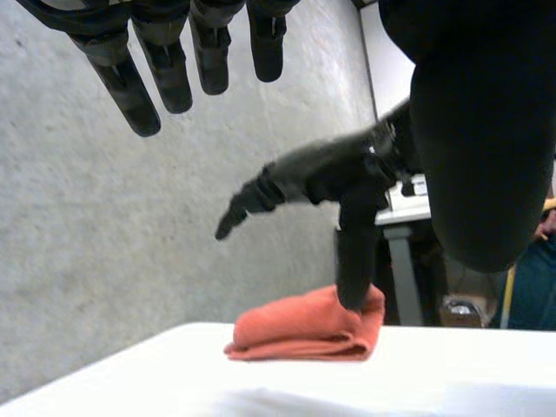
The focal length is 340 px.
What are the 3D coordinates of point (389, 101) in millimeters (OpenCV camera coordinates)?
(840, -838, 2578)

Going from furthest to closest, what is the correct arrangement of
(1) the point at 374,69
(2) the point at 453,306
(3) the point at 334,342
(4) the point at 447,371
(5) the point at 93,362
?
(1) the point at 374,69, (2) the point at 453,306, (5) the point at 93,362, (3) the point at 334,342, (4) the point at 447,371

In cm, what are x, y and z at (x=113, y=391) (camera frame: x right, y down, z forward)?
(-23.7, 25.8, 48.4)

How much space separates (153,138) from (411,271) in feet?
3.92

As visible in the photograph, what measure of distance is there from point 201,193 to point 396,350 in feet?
2.10

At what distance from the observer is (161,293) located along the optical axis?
779 millimetres

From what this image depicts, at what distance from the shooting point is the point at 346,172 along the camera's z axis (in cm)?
23.9

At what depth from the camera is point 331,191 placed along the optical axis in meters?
0.24

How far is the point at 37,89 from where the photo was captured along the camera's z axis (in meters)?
0.62

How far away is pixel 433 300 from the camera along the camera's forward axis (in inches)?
69.07

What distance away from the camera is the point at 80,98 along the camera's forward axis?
68.1cm

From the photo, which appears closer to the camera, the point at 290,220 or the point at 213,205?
the point at 213,205

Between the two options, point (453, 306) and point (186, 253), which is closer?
point (186, 253)

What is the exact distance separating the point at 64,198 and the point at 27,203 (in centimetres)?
6.1

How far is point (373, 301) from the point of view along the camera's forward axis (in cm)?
60.2

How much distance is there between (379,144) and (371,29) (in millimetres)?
2872

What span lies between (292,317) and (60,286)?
421 mm

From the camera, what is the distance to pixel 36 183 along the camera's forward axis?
0.59 metres

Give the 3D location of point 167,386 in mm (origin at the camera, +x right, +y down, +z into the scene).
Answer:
(-156, 244, 472)

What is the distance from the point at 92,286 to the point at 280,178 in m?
0.56

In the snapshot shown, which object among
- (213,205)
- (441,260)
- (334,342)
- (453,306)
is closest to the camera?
(334,342)

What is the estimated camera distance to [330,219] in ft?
5.37

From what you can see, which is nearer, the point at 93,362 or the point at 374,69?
the point at 93,362
